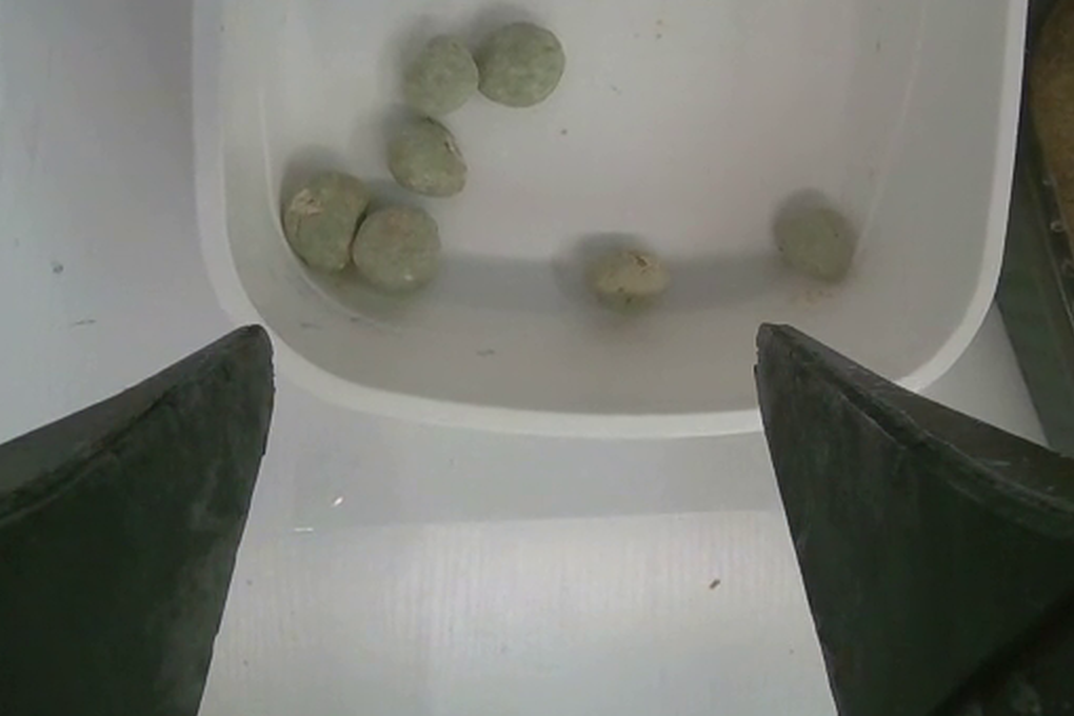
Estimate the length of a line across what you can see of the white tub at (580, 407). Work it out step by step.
Real size ≈ 27.8 cm
Opposite edges: (194, 87), (1020, 87)
Size in pixels = 1020 - 194 = 826 px
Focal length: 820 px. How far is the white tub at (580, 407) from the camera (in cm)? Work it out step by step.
Depth = focal length · real size / size in pixels = 820 · 27.8 / 826 = 27.6 cm
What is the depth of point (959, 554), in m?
0.08
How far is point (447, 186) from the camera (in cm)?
31.2
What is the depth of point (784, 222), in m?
0.35
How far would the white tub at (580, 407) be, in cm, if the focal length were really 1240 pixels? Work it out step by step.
Depth = focal length · real size / size in pixels = 1240 · 27.8 / 826 = 41.7 cm
